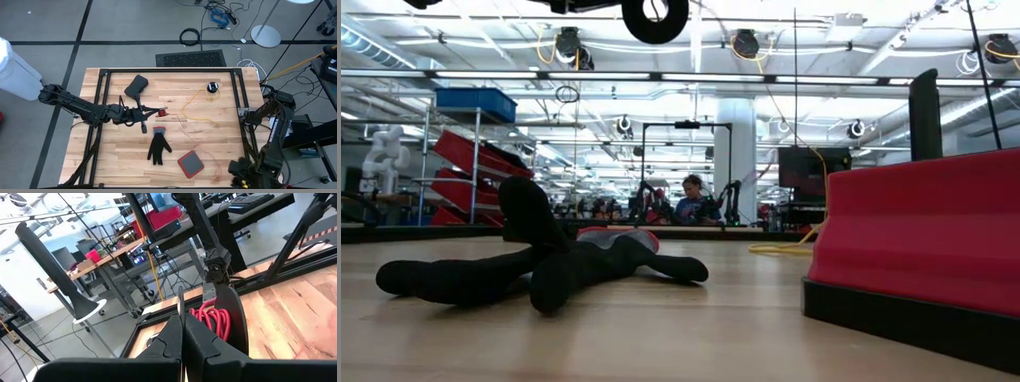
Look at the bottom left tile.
**Question:** What is the distance between the camera and point [7, 301]?
**Answer:** 2094 mm or so.

**Question:** Given point [131, 303] and point [296, 251], return the one closer to the camera.
**Answer:** Point [296, 251] is closest.

**Question:** Who's closer to the camera, point [68, 291] or point [135, 204]?
**Answer:** Point [135, 204] sits closer.

**Question:** i need the depth for point [318, 267]
**Answer:** 527 mm from the camera.

**Question:** Depth estimate for point [245, 274], please.
**Answer:** Close to 714 mm.

